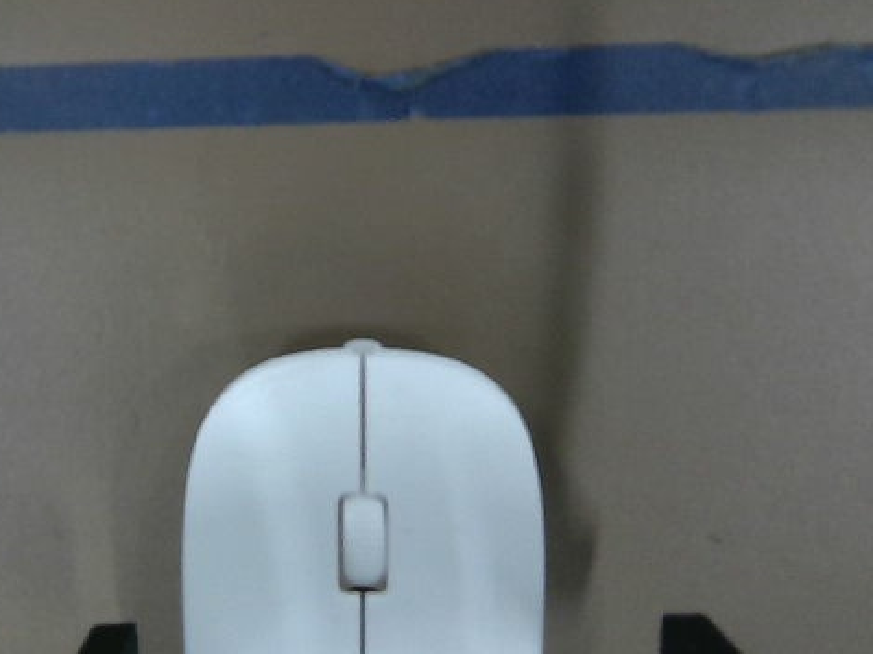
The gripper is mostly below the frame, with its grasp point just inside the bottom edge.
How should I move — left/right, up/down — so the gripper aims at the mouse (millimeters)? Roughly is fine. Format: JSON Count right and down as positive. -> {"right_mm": -6, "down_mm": -32}
